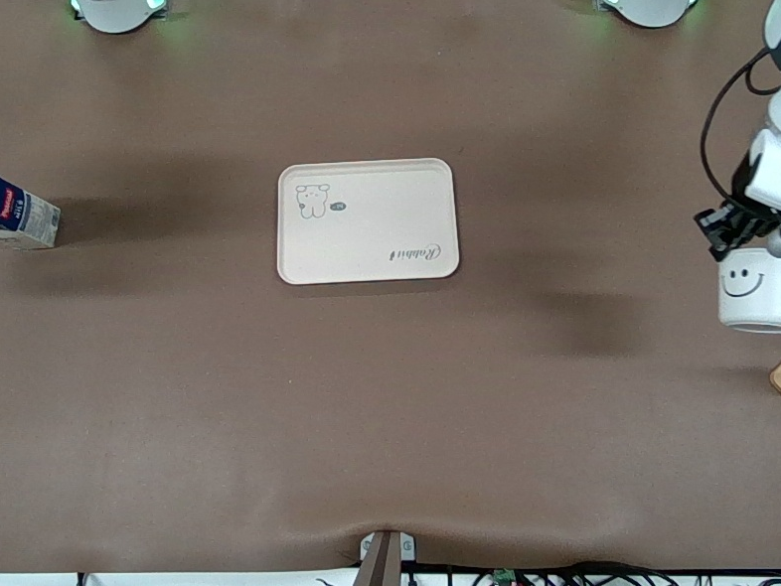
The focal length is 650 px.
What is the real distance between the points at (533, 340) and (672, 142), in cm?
45.4
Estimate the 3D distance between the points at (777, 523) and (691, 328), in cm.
29.9
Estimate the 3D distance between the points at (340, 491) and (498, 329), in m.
0.351
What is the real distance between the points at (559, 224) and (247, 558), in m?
0.721
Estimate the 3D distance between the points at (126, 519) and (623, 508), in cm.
73.7
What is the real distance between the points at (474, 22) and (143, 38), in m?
0.646
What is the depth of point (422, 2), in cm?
128.1
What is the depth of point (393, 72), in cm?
123.0
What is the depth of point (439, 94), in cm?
122.6
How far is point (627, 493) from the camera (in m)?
0.975
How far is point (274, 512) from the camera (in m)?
0.975
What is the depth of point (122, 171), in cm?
118.4
